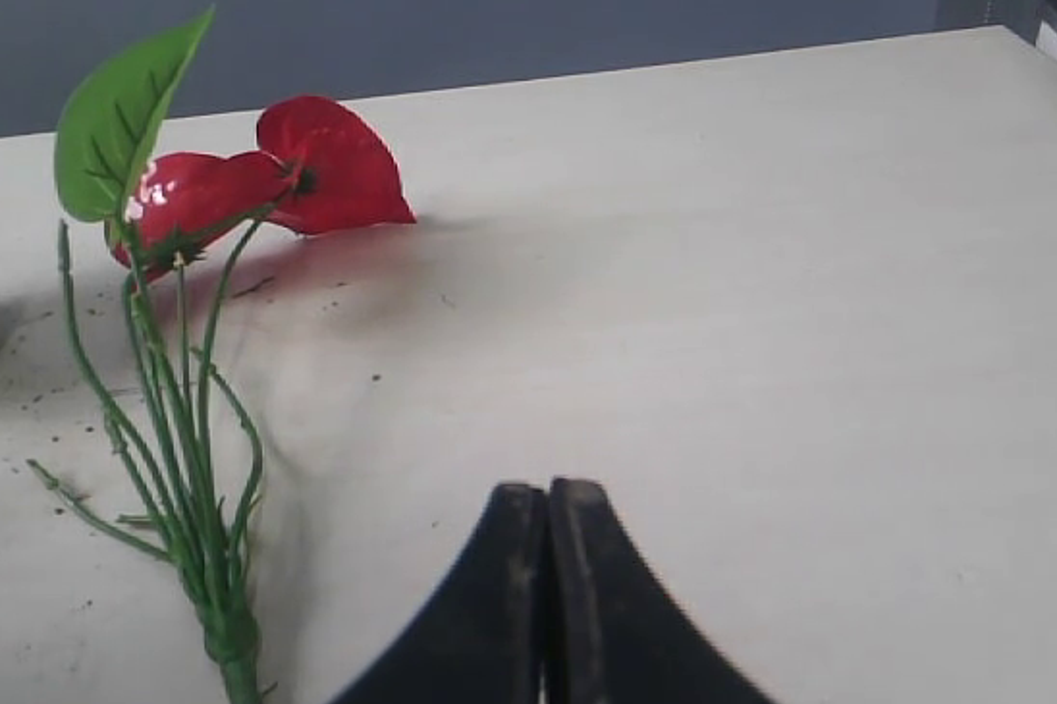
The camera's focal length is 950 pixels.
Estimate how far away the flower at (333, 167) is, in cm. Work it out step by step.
Actual span ≈ 7.6 cm
Edges: (323, 96), (342, 228)
Span in pixels = sqrt((342 - 323)^2 + (228 - 96)^2) = 133 px
Distance from the camera = focal length * actual span / span in pixels = 950 * 7.6 / 133 = 54.3 cm
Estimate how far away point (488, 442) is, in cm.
40.5
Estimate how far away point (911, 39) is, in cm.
72.2
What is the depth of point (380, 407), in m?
0.43
